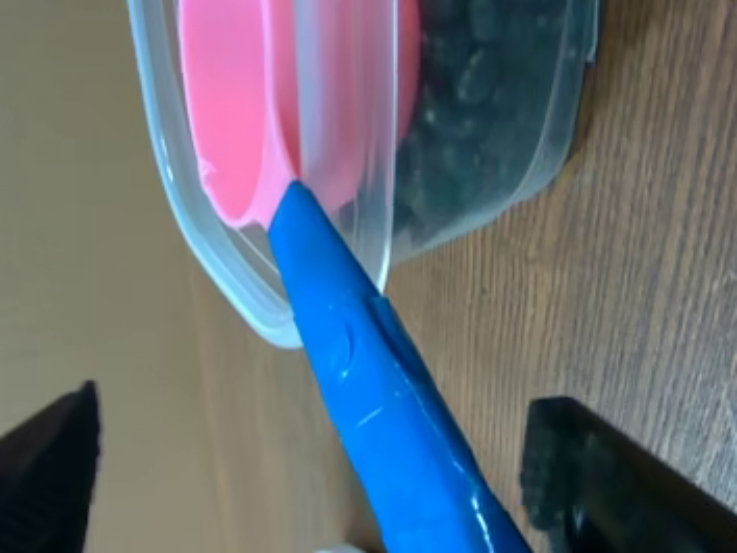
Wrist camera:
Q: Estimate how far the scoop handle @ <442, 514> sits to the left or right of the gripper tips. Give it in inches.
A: Roughly 0.5 in to the right.
